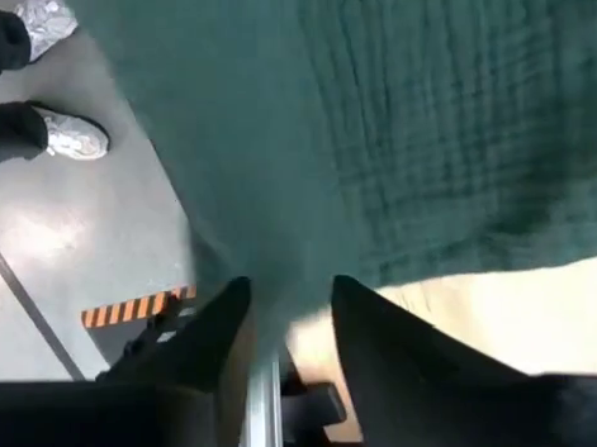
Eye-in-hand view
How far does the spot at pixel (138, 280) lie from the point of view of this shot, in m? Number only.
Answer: 1.181
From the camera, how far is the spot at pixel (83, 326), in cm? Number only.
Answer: 130.8
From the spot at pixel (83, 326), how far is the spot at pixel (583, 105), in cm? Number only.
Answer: 148.1
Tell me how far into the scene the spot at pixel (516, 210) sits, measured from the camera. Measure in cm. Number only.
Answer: 14.5
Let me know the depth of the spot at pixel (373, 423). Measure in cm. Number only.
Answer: 7.9
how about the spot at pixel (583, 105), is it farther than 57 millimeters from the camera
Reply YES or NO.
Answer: YES
